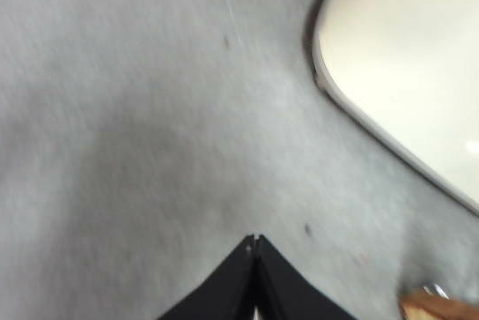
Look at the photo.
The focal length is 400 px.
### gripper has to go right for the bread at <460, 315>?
yep

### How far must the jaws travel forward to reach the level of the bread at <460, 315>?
65 millimeters

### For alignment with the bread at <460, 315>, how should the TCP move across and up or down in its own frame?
113 millimeters right / 83 millimeters down

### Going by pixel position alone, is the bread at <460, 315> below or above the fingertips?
below

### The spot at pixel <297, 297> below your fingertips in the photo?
yep

